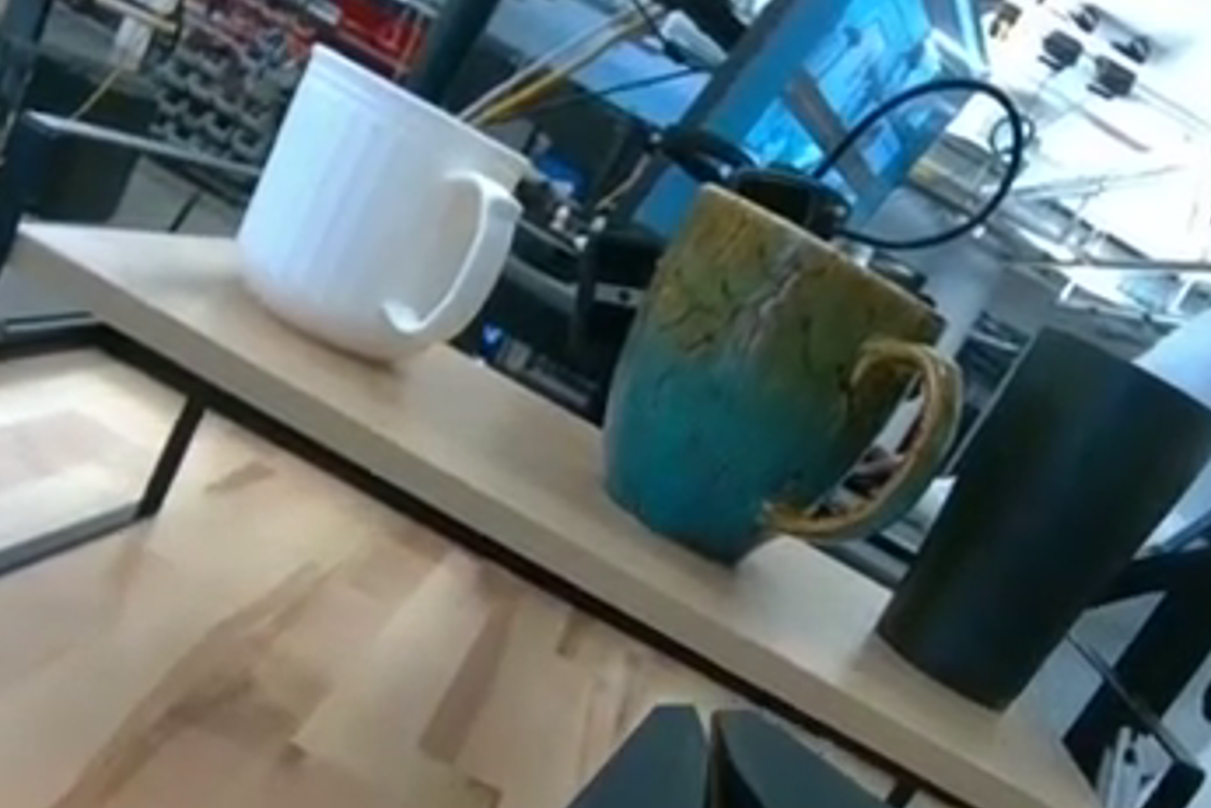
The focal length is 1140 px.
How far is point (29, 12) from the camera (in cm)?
386.0
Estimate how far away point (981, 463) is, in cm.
44.9
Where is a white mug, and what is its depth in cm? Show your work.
Location: (379, 218)
Opposite edges: (319, 338), (433, 110)
Apparent size = √((433 − 319)² + (338 − 110)²) = 255 px
Physical size ≈ 9.3 cm
Depth = focal length × physical size / apparent size = 1140 × 9.3 / 255 = 41.6 cm
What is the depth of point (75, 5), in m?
3.919
